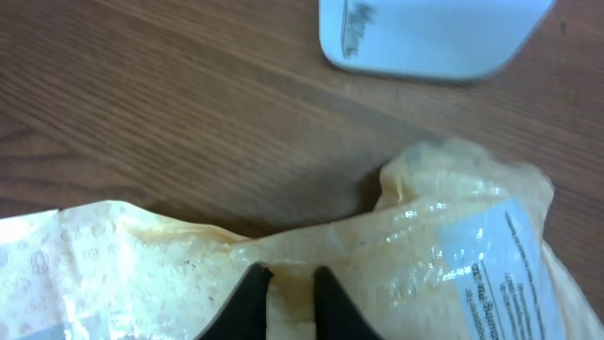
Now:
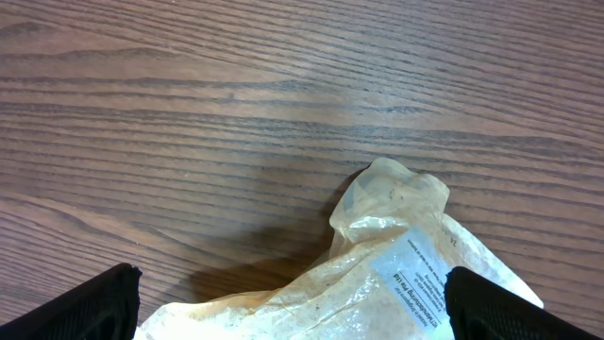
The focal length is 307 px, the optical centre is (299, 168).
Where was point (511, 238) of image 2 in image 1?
out of view
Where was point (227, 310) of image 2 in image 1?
moved
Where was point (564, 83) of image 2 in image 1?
out of view
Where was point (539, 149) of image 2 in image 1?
out of view
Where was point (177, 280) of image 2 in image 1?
out of view
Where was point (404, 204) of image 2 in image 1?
moved
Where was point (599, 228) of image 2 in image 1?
out of view
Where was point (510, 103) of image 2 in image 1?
out of view
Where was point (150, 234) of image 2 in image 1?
out of view
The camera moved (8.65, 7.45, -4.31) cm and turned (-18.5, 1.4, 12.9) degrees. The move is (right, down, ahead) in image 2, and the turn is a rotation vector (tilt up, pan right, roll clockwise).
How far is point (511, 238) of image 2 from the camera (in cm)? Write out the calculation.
In image 1: out of view, so can't triangulate
Depth ≈ 19.4 cm
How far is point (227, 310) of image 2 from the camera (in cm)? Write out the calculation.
In image 1: it moved, so can't triangulate
Depth ≈ 16.1 cm
